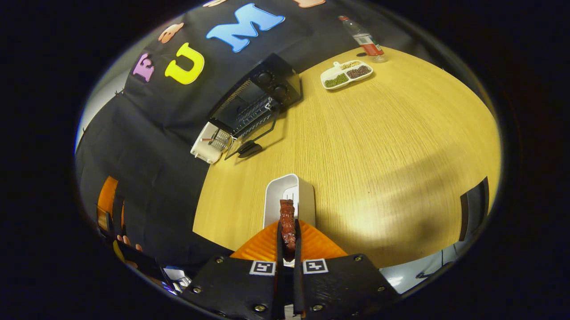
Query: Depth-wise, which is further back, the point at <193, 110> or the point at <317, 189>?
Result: The point at <193, 110>
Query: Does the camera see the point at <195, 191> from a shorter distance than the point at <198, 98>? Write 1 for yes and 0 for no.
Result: 0
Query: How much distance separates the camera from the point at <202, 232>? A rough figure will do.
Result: Approximately 446 millimeters
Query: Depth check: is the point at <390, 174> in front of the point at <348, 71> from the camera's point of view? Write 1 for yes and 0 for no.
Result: 1
